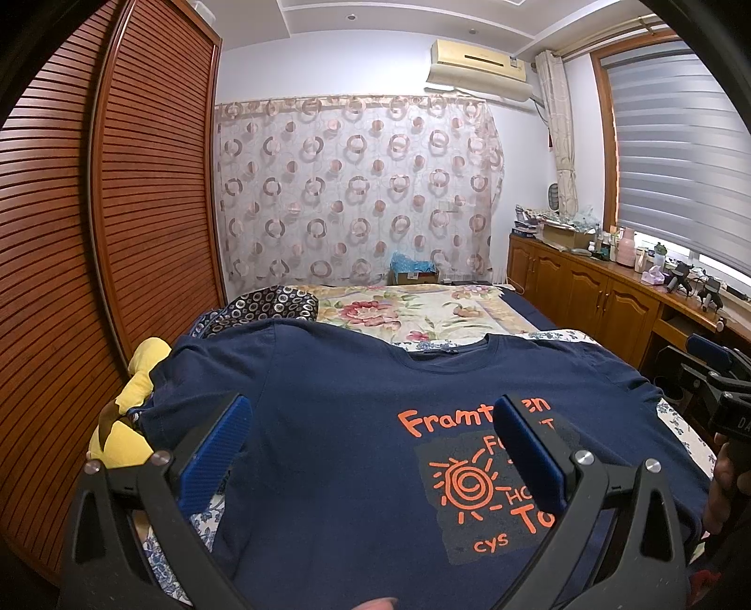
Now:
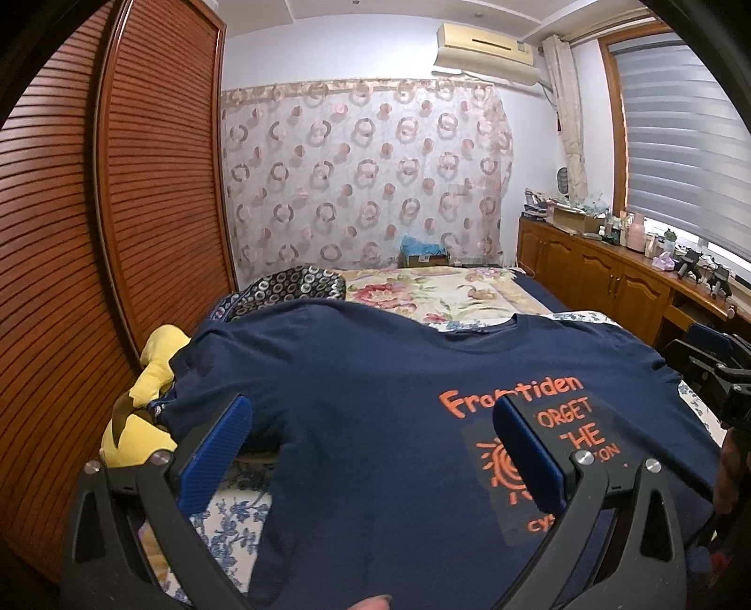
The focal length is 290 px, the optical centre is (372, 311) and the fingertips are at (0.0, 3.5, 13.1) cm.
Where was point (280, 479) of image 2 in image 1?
[235, 485]
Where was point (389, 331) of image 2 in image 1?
[355, 351]
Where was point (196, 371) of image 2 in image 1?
[172, 383]
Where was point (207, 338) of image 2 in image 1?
[183, 353]
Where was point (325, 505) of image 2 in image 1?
[276, 511]
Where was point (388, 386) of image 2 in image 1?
[348, 404]
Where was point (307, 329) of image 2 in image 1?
[274, 348]
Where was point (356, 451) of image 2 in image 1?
[311, 463]
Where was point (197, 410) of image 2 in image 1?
[171, 417]
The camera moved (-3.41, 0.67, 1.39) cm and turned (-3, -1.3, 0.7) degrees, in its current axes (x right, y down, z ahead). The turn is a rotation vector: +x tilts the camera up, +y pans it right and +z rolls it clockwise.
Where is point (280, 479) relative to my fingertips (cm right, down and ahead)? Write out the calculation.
Same point in image 1: (235, 485)
Lens distortion: too large to triangulate
Depth by eye ≈ 16.0 cm
Right of the camera ≈ -6.0 cm
Down from the camera ≈ 11.1 cm
From the fingertips = (right, down, depth) − fingertips = (-6.0, 11.1, 16.0) − (0.0, 3.5, 13.1) = (-6.0, 7.6, 2.9) cm
Between the fingers? no
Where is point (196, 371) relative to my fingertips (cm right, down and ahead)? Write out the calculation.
Same point in image 1: (172, 383)
Lens distortion: too large to triangulate
Depth by eye ≈ 23.8 cm
Right of the camera ≈ -16.9 cm
Down from the camera ≈ 5.8 cm
From the fingertips = (right, down, depth) − fingertips = (-16.9, 5.8, 23.8) − (0.0, 3.5, 13.1) = (-16.9, 2.3, 10.7) cm
Between the fingers? no
